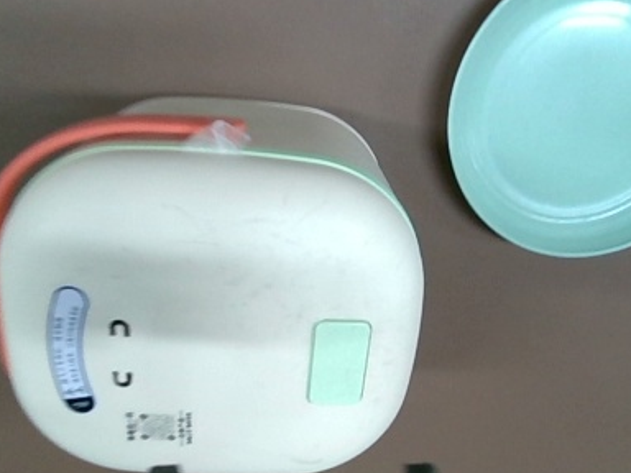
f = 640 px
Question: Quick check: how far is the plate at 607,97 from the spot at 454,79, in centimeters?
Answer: 10.3 cm

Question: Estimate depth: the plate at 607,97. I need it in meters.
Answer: 0.415 m

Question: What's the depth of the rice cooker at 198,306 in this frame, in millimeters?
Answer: 263 mm

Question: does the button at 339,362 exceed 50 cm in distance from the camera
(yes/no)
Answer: no

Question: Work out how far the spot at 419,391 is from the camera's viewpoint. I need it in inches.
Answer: 20.1 in

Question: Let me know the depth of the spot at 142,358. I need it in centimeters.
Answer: 27.3 cm

